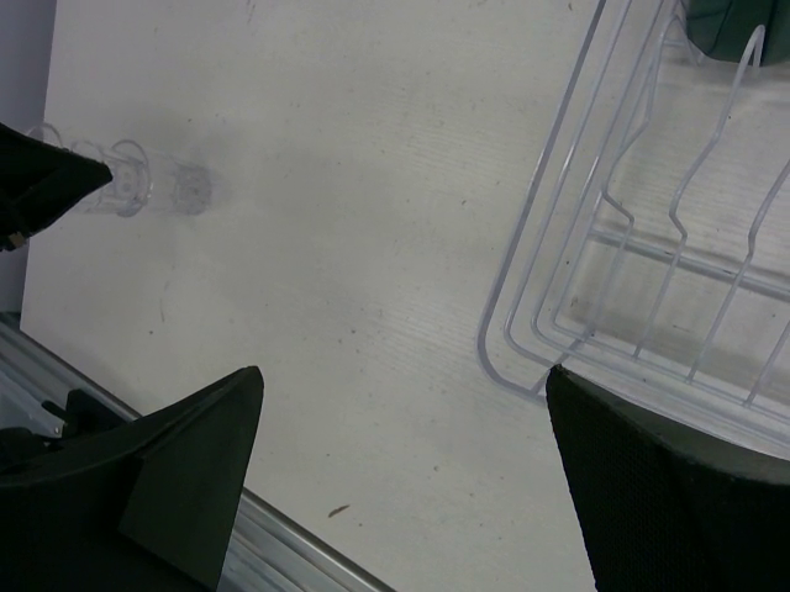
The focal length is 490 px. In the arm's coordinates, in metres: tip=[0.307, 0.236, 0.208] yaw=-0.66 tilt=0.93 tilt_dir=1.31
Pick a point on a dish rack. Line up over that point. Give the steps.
Dish rack: at (556, 296)
Going straight down, the gripper lands at: (538, 318)
Gap right in the image ≈ 0.010 m
Gap up in the image ≈ 0.014 m
Image right, in the arm's axes = (cos(yaw), sin(yaw)) = (cos(-0.66), sin(-0.66)) = (0.790, -0.613)
Image up, in the arm's axes = (-sin(yaw), cos(yaw)) = (0.613, 0.790)
Move = gap right × image right + gap up × image up = 0.010 × (0.790, -0.613) + 0.014 × (0.613, 0.790) = (0.016, 0.005) m
Target = tip + move = (0.307, 0.236) + (0.016, 0.005) = (0.323, 0.241) m
Length of the move = √(0.016² + 0.005²) = 0.017 m
Lined up to begin with (within 0.02 m)? 0.017 < 0.02, so yes
